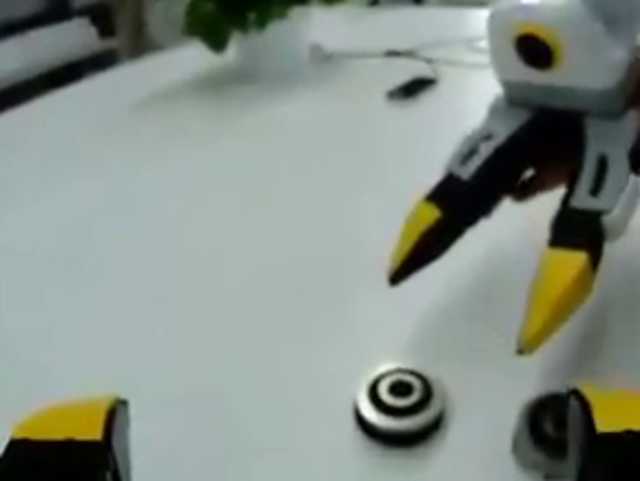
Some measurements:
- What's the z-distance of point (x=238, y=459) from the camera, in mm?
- Roughly 206 mm
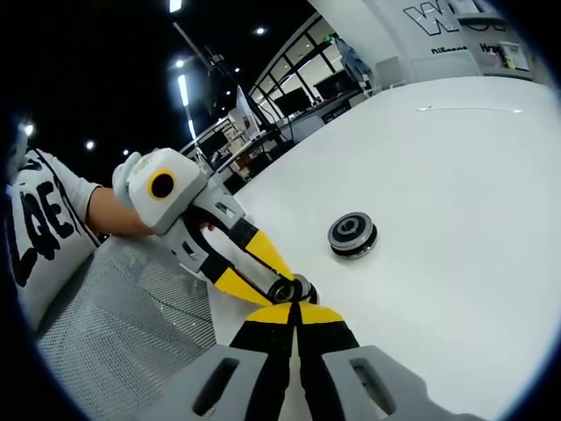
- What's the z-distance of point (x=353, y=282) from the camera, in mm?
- Roughly 133 mm
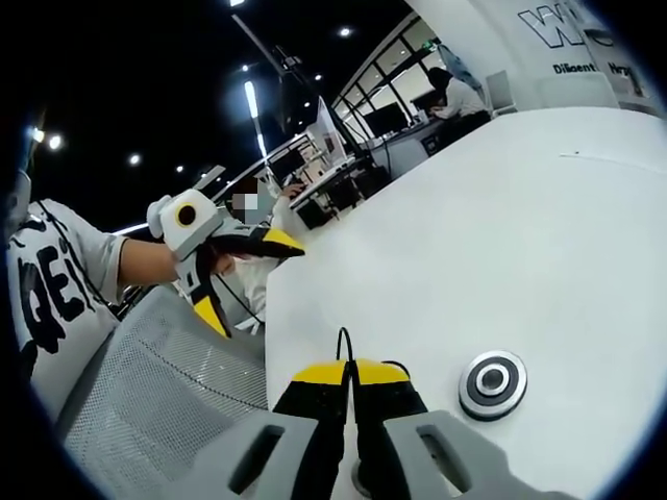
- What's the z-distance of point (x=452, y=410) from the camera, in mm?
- Roughly 102 mm
